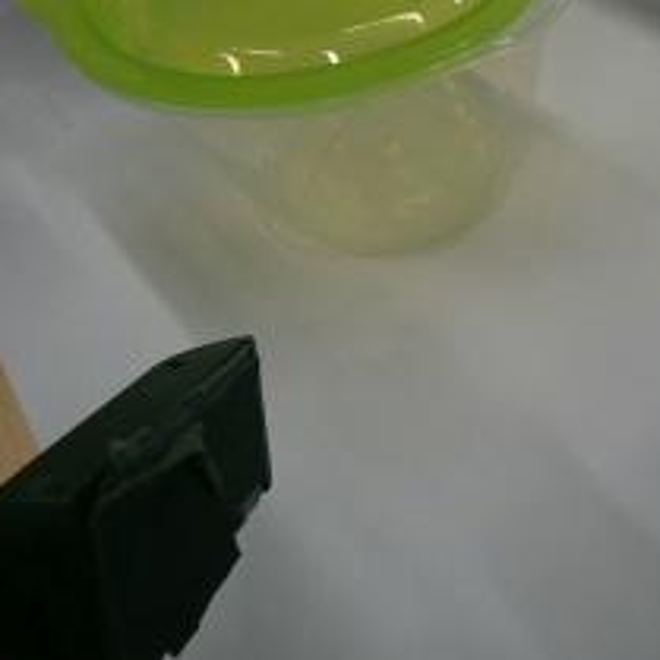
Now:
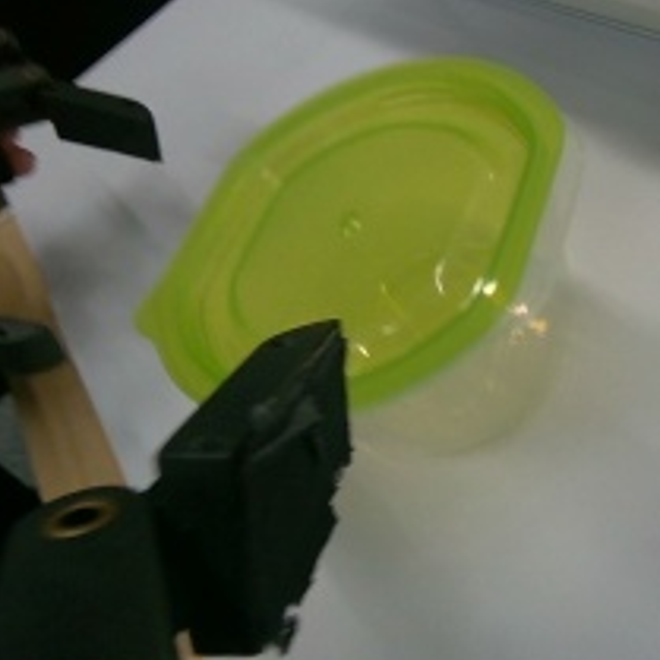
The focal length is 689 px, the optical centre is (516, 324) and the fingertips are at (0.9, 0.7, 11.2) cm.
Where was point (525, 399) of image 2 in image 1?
[463, 213]
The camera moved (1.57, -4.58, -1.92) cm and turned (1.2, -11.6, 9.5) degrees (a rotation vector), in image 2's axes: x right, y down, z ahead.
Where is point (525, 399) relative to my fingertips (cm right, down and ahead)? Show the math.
Match in image 1: (463, 213)
Lens distortion: small
With the camera's turn undone = (463, 213) rotated by (-1.2, 11.6, -9.5) degrees = (586, 226)
Parallax in y = 226 - 399 = -173 px
Pixels from centre = 226 - 324 = -98 px
Depth = (focal length * move down - pixels from centre * move ahead) / parallax = (689 * (-4.58) - (-98) * (-1.92)) / (-173) = (-3155.62 - 188.16) / (-173) = -3343.78 / (-173) = 19.3 cm
Right of the camera = (x - centre x) * depth / focal length = (525 - 516) * 19.3 / 689 = 0.3 cm
Down from the camera = (y - centre y) * depth / focal length = (399 - 324) * 19.3 / 689 = 2.1 cm
From the fingertips = (right, down, depth) - fingertips = (0.3, 2.1, 19.3) - (0.9, 0.7, 11.2) = (-0.6, 1.4, 8.1) cm
Between the fingers? no
